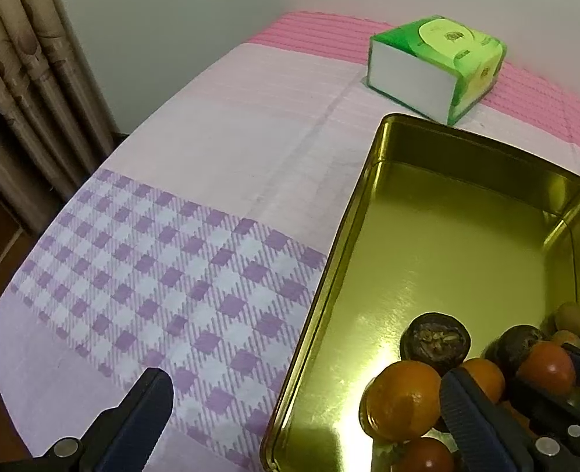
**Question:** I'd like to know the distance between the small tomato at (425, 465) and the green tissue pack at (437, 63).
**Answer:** Best guess: 0.295m.

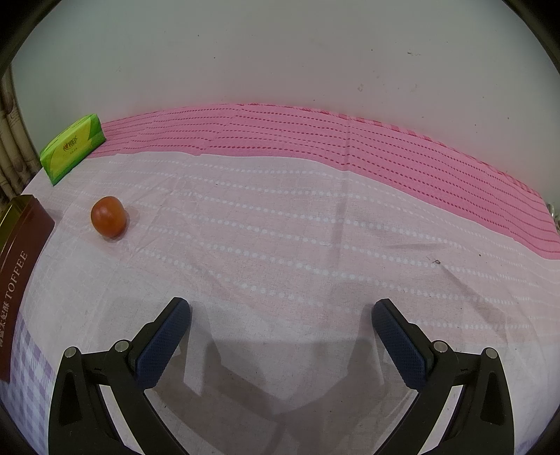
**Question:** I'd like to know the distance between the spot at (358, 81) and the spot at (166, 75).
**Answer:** Best guess: 0.312m.

